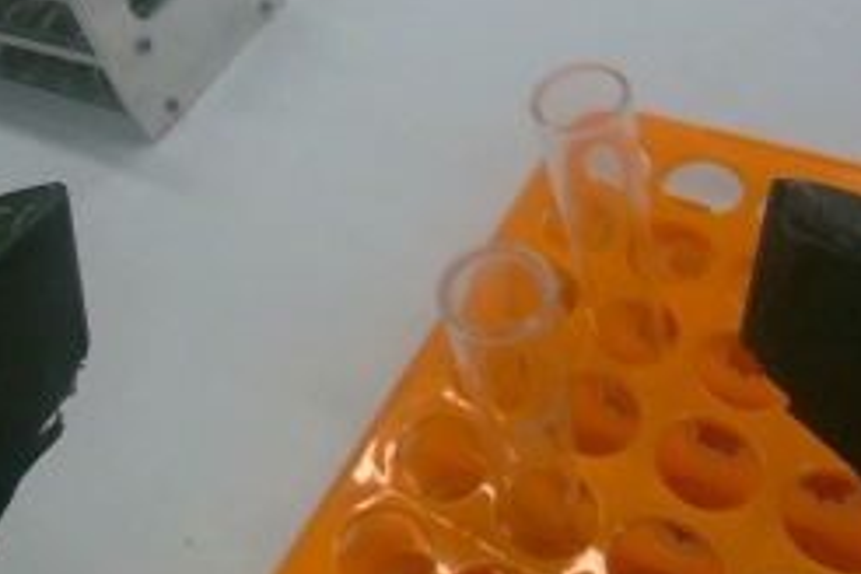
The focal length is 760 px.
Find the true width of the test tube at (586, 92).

I'd estimate 1.4 cm.

